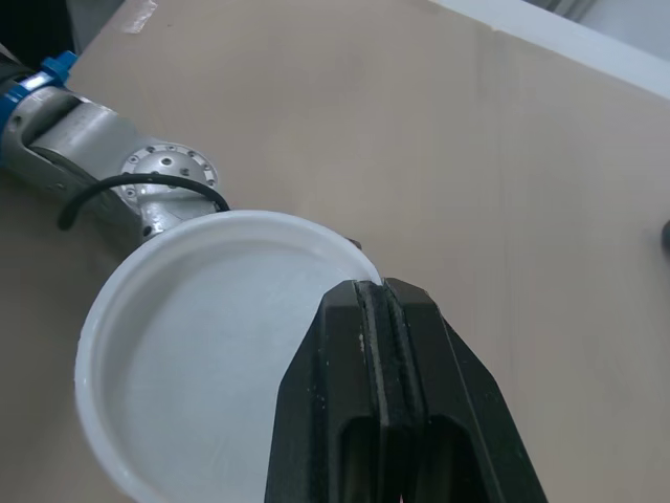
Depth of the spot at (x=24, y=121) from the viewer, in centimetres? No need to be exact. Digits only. 23
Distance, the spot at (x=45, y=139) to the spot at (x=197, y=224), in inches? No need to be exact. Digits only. 8
